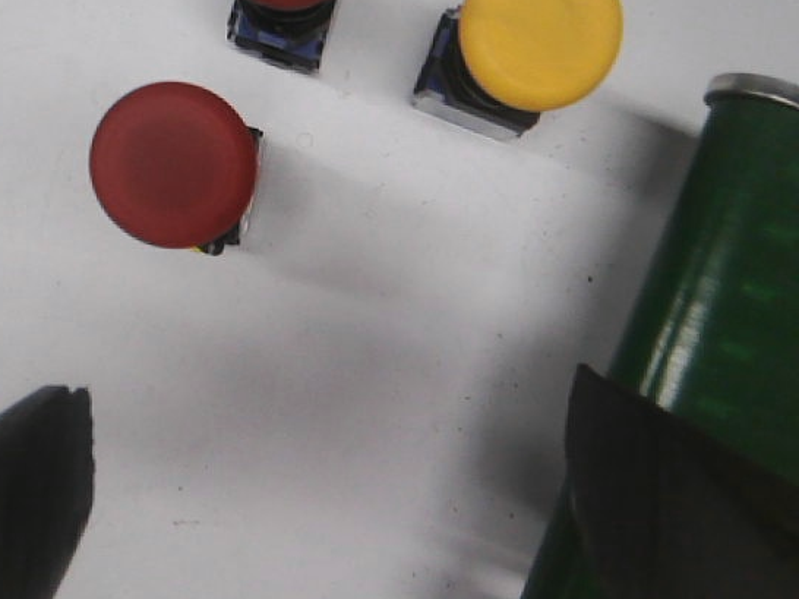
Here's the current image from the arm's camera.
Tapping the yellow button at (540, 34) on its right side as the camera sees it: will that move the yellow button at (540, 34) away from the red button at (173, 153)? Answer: no
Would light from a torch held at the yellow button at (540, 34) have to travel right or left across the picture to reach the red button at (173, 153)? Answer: left
